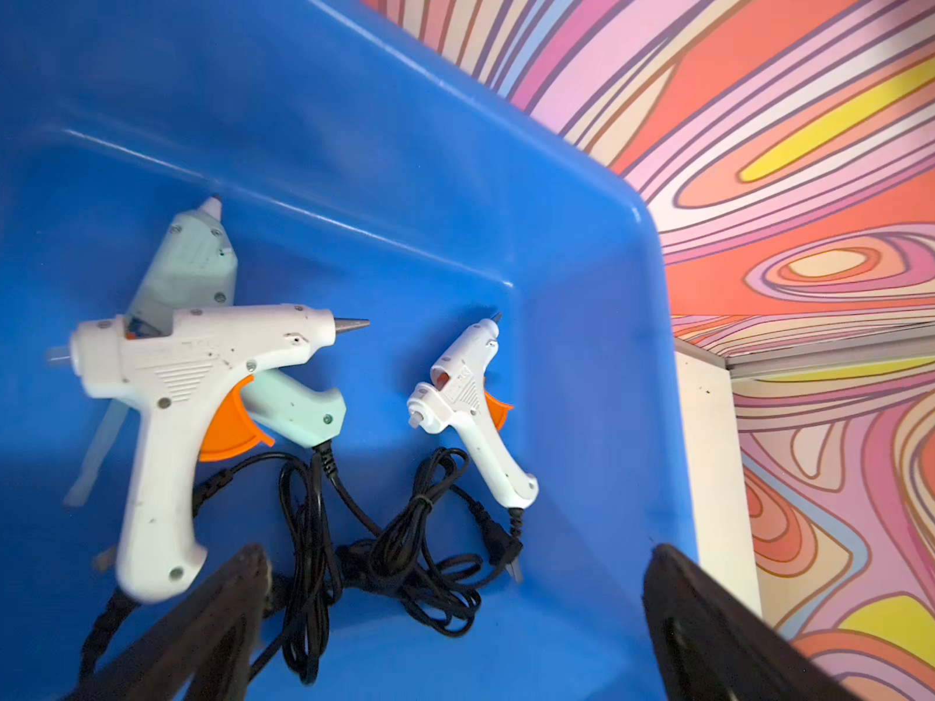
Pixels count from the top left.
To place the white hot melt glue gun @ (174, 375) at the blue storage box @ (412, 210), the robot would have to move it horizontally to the right in the image.
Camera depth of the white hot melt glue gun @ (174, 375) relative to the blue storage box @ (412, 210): closer.
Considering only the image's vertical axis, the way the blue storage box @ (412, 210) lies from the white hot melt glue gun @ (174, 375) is up.
